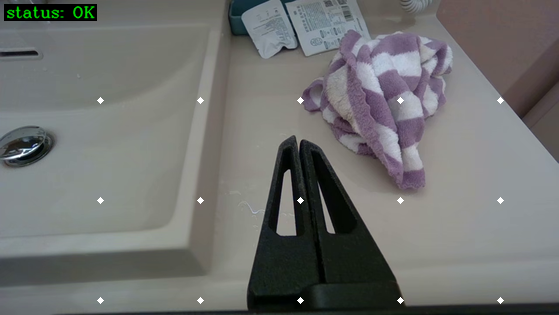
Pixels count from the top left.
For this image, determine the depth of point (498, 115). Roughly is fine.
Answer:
35 centimeters.
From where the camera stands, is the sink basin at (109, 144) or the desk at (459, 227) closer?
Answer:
The desk.
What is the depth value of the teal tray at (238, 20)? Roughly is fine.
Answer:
43 centimeters.
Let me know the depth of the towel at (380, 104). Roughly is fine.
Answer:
27 centimeters.
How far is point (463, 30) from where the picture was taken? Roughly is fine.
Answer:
50 centimeters.
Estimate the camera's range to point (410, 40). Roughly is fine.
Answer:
30 centimeters.
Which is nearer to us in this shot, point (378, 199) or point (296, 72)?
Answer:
Point (378, 199).
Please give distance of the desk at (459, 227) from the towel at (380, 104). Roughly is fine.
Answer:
14 centimeters.
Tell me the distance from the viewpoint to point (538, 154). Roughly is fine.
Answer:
31 centimeters.
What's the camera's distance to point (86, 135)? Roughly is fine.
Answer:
42 centimeters.
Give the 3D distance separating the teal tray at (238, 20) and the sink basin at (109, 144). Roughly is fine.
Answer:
27 centimeters.
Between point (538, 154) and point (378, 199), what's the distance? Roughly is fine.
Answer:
20 centimeters.
